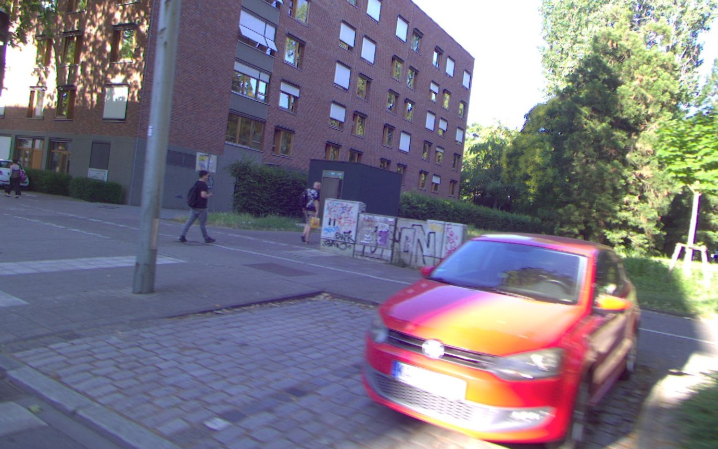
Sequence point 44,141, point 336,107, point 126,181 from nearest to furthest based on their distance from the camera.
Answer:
point 126,181 < point 44,141 < point 336,107

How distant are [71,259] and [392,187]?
54.3ft

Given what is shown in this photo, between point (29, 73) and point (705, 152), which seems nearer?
point (705, 152)

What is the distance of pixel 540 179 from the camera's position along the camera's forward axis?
33.1 m

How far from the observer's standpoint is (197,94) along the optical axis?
2887 centimetres

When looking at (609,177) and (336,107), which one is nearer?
(609,177)

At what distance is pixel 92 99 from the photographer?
28.4 m

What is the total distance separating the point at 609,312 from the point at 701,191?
12686 millimetres

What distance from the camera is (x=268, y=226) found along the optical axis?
64.4 ft

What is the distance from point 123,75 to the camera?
26.9 metres

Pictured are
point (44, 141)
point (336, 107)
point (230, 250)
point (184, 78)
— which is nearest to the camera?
point (230, 250)

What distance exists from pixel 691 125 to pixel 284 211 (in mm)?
16194

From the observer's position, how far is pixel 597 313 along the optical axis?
3.95 metres

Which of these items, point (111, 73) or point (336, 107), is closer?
point (111, 73)

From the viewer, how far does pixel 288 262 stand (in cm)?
1162

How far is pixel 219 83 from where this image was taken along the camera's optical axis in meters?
30.1

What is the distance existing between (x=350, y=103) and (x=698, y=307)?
1319 inches

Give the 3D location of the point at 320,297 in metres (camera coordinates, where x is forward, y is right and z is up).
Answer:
(8.42, -0.62, -1.14)

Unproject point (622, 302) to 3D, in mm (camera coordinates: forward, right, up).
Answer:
(4711, 2432, -693)

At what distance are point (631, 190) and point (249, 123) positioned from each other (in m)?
24.5

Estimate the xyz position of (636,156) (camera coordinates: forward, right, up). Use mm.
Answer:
(31489, 17247, 4074)

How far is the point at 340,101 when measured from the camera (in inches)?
1585

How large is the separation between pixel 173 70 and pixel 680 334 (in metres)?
8.72
